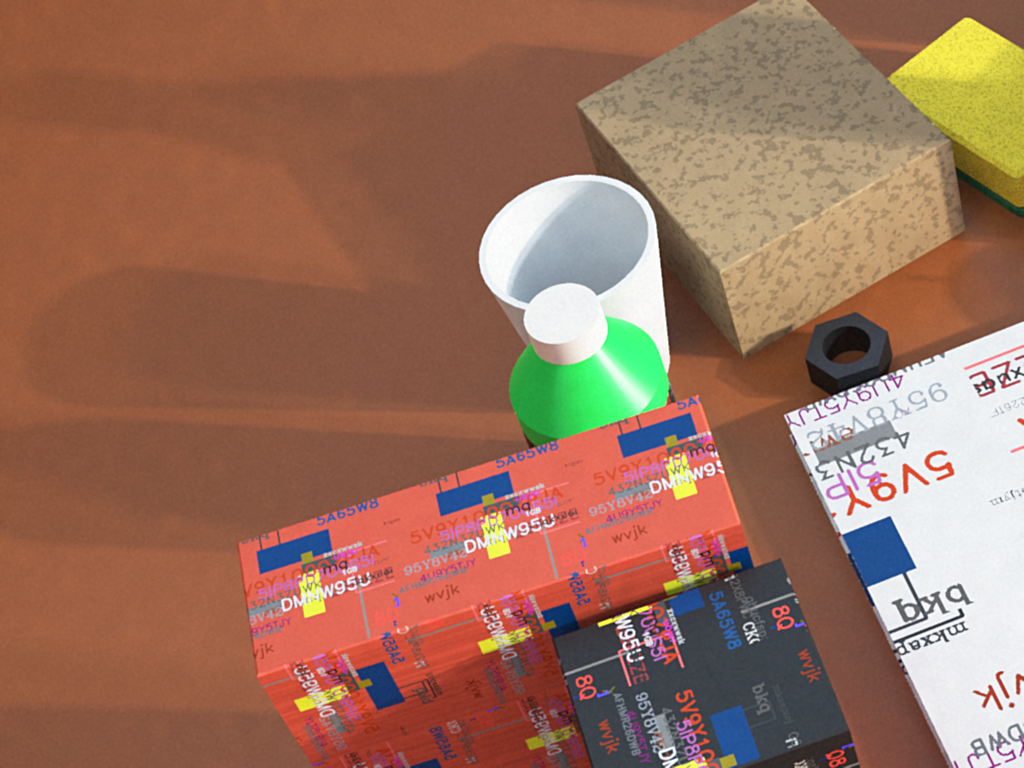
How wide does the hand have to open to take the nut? 36 mm
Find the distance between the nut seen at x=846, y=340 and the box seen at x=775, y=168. 81 mm
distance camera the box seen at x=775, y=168 1033 mm
